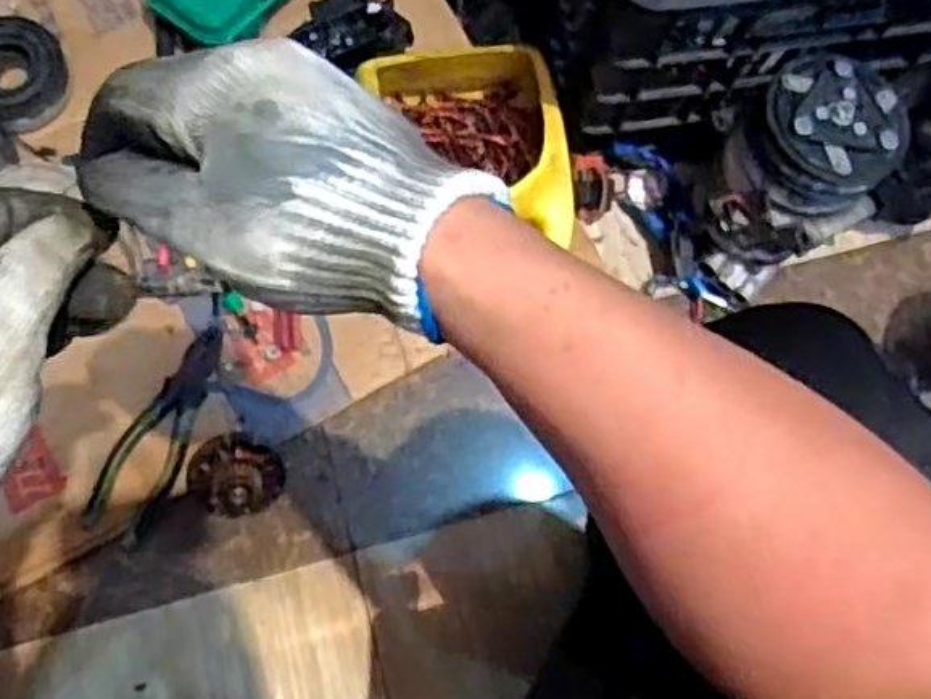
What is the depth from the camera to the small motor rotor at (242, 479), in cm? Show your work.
Edges: (186, 474), (285, 474)
True size parallel to the image plane ≈ 8.2 cm
Size in the image = 285 - 186 = 99 px
Focal length ≈ 940 px
Depth = focal length × true size / size in the image = 940 × 8.2 / 99 = 77.9 cm
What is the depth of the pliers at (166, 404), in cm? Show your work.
Edges: (222, 337), (126, 531)
True size parallel to the image plane ≈ 18.5 cm
Size in the image = √((222 - 126)² + (531 - 337)²) = 216 px
Depth = focal length × true size / size in the image = 940 × 18.5 / 216 = 80.5 cm
